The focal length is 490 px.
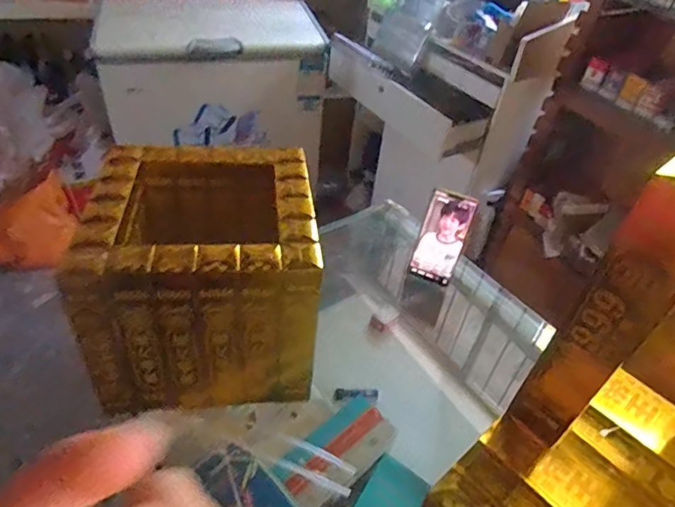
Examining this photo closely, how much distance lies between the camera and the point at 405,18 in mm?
1659

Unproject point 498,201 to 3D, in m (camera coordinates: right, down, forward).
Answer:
(0.561, -0.181, 1.711)

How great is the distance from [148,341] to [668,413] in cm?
48.4

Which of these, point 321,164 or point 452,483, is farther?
point 321,164

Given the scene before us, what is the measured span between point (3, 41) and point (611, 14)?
1.870 m

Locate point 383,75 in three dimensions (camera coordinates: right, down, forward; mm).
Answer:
(153, -587, 1618)

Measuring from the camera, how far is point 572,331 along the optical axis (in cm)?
31.8

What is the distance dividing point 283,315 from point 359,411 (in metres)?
0.330

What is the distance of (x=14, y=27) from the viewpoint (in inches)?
67.49

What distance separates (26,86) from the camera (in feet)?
5.386

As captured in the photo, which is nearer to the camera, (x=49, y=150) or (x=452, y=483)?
(x=452, y=483)

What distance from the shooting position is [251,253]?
1.619 ft

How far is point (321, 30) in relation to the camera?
173.9 cm

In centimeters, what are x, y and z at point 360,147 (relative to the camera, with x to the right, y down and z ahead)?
(9.3, -42.8, 198.4)

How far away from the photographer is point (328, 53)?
5.400ft

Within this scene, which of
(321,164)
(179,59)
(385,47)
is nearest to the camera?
(179,59)

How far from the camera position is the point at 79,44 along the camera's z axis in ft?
6.068

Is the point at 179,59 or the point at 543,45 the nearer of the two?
the point at 543,45

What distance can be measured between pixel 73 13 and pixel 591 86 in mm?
1777

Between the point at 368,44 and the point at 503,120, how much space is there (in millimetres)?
549

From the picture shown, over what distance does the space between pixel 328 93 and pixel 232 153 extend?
1.194 m

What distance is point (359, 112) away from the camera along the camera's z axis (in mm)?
1883

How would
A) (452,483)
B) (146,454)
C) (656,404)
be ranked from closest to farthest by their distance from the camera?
(146,454) → (452,483) → (656,404)
